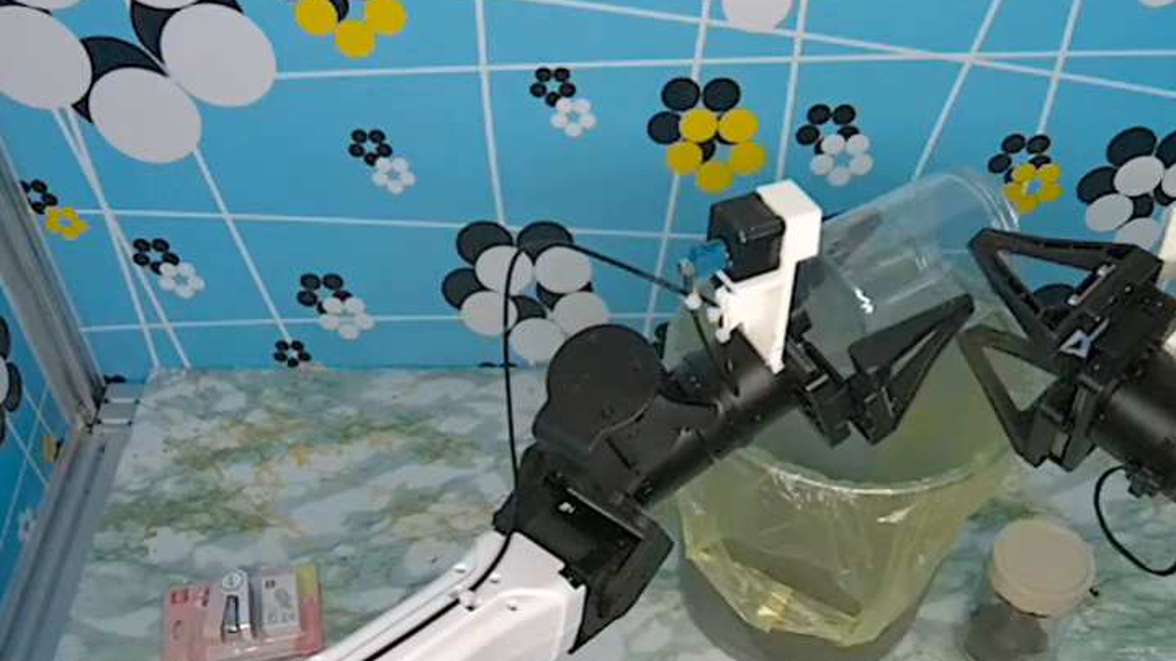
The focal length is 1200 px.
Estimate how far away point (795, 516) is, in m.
0.797
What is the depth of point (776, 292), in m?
0.593
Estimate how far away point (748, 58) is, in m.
0.993
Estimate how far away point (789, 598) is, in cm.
89.1
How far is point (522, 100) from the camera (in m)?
1.028
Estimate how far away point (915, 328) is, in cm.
60.9
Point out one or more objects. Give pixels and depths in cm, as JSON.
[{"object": "pink card package", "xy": [247, 616], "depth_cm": 103.0}]
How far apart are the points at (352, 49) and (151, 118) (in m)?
0.191
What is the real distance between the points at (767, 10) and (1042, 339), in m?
0.507
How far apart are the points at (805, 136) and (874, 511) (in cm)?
42.1
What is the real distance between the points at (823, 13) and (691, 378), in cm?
47.9
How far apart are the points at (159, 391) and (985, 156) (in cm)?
83.4
